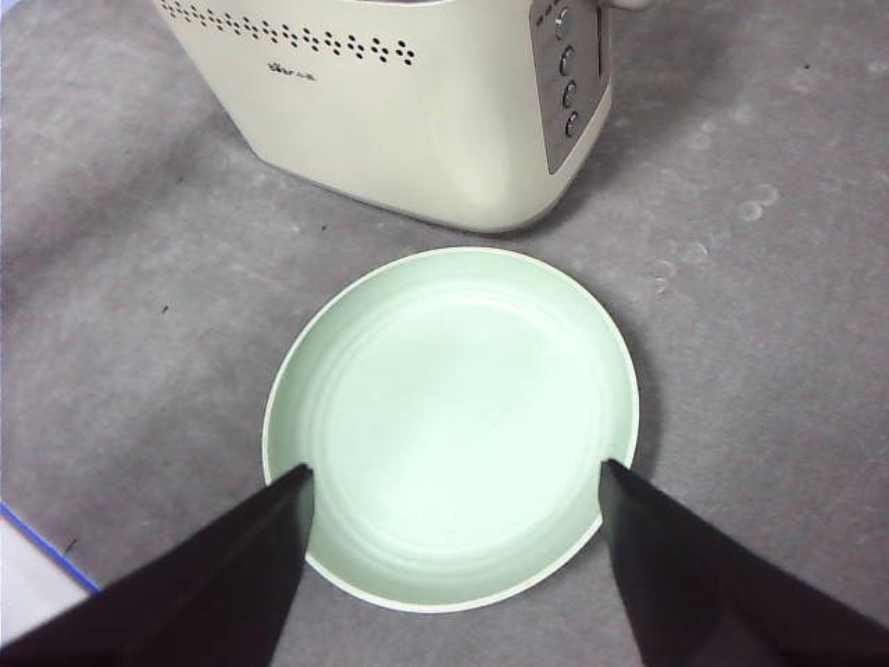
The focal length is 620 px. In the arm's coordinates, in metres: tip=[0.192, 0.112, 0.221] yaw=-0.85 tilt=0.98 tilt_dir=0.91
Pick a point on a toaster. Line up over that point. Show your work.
Toaster: pixel (449, 111)
Where the gripper would land: (569, 633)
Error right in the picture ≈ -0.025 m
Error up in the picture ≈ 0.215 m
Picture right, in the arm's axes = (cos(yaw), sin(yaw)) = (cos(-0.85), sin(-0.85)) = (0.660, -0.751)
Picture up, in the arm's axes = (-sin(yaw), cos(yaw)) = (0.751, 0.660)
Move = error right × picture right + error up × picture up = -0.025 × (0.660, -0.751) + 0.215 × (0.751, 0.660) = (0.145, 0.161) m
Goal = tip + move = (0.192, 0.112) + (0.145, 0.161) = (0.337, 0.273) m
Length of the move = √(0.145² + 0.161²) = 0.217 m
Already lined up (within 0.02 m)? 0.217 ≥ 0.02, so no
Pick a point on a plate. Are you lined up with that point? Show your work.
Plate: pixel (454, 399)
Where the gripper would land: (569, 633)
Error right in the picture ≈ -0.052 m
Error up in the picture ≈ 0.120 m
Picture right, in the arm's axes = (cos(yaw), sin(yaw)) = (cos(-0.85), sin(-0.85)) = (0.660, -0.751)
Picture up, in the arm's axes = (-sin(yaw), cos(yaw)) = (0.751, 0.660)
Move = error right × picture right + error up × picture up = -0.052 × (0.660, -0.751) + 0.120 × (0.751, 0.660) = (0.056, 0.118) m
Goal = tip + move = (0.192, 0.112) + (0.056, 0.118) = (0.248, 0.230) m
Length of the move = √(0.056² + 0.118²) = 0.131 m
Lined up (within 0.02 m)? 0.131 ≥ 0.02, so no
